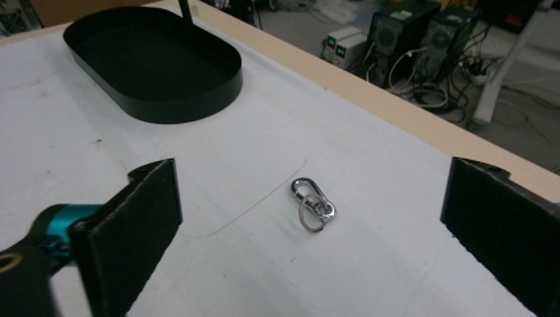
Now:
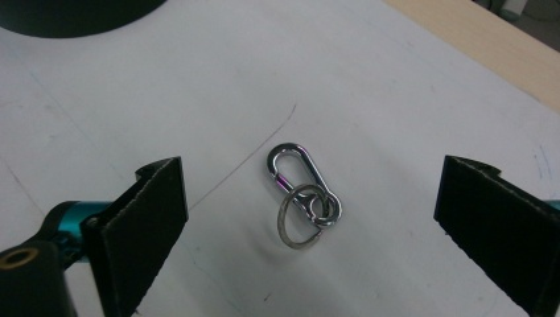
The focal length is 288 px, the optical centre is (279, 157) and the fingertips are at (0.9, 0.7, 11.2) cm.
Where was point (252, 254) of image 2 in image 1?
[283, 236]
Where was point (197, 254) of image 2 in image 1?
[250, 236]
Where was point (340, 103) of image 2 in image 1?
[333, 158]
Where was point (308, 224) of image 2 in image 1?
[316, 220]
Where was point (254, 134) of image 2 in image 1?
[282, 173]
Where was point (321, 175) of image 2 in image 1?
[323, 193]
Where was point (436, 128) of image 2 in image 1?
[394, 173]
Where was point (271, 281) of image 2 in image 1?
[295, 251]
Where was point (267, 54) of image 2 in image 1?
[288, 133]
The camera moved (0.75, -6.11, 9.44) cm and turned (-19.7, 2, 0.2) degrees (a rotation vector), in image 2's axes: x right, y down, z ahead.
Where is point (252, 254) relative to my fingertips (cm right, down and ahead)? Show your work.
In image 1: (283, 236)
Lens distortion: small
With the camera's turn undone = (283, 236) rotated by (19.7, -2, -0.2) degrees = (273, 135)
Disparity in y = 135 - 254 = -119 px
Pixels from centre = 135 - 157 = -22 px
Depth = (focal length * move down - pixels from centre * move ahead) / disparity = (288 * (-6.11) - (-22) * 9.44) / (-119) = (-1759.68 - (-207.68)) / (-119) = -1552 / (-119) = 13.0 cm
Right of the camera = (x - centre x) * depth / focal length = (252 - 279) * 13.0 / 288 = -1.2 cm
Down from the camera = (y - centre y) * depth / focal length = (254 - 157) * 13.0 / 288 = 4.4 cm
From the fingertips = (right, down, depth) - fingertips = (-1.2, 4.4, 13.0) - (0.9, 0.7, 11.2) = (-2.1, 3.7, 1.8) cm
Is that point where the fingertips would close? no
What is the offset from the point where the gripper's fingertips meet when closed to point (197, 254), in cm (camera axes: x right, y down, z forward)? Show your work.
In image 1: (250, 236)
Lens distortion: small
With the camera's turn undone = (250, 236) rotated by (19.7, -2, -0.2) degrees = (241, 135)
Disparity in y = 135 - 254 = -119 px
Pixels from centre = 135 - 157 = -22 px
Depth = (focal length * move down - pixels from centre * move ahead) / disparity = (288 * (-6.11) - (-22) * 9.44) / (-119) = (-1759.68 - (-207.68)) / (-119) = -1552 / (-119) = 13.0 cm
Right of the camera = (x - centre x) * depth / focal length = (197 - 279) * 13.0 / 288 = -3.7 cm
Down from the camera = (y - centre y) * depth / focal length = (254 - 157) * 13.0 / 288 = 4.4 cm
From the fingertips = (right, down, depth) - fingertips = (-3.7, 4.4, 13.0) - (0.9, 0.7, 11.2) = (-4.6, 3.7, 1.8) cm
Is that point where the fingertips would close? no
